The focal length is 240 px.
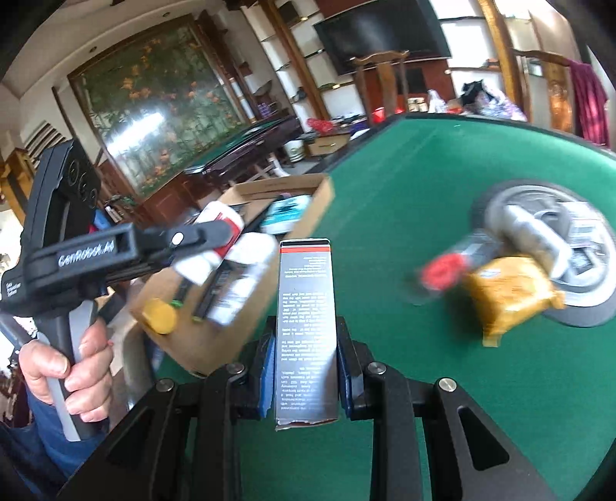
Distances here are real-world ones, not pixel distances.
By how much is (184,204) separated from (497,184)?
9.710ft

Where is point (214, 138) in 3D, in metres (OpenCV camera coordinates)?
(-1.223, -1.647, 2.715)

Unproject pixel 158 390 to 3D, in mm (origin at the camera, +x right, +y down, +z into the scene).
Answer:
(-49, 43, 60)

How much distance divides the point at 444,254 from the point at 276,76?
3.283m

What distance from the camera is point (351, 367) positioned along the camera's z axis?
0.264 feet

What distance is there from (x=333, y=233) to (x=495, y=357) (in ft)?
0.744

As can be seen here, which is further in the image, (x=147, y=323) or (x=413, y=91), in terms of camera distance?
(x=413, y=91)

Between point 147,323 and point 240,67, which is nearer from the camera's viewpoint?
point 147,323

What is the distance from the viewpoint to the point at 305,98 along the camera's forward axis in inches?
97.53

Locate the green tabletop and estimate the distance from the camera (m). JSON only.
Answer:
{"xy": [404, 193], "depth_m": 0.300}

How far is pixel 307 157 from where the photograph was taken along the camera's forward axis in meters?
2.843

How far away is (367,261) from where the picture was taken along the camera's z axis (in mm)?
240

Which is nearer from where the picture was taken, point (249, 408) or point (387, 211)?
point (249, 408)

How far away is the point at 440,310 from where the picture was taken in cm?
17.0

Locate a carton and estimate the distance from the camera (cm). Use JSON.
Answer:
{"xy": [306, 328], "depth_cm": 10.2}

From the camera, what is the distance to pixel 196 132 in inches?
99.95

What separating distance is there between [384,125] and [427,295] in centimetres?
55.5

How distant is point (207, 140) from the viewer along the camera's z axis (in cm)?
266.4

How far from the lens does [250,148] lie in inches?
60.59
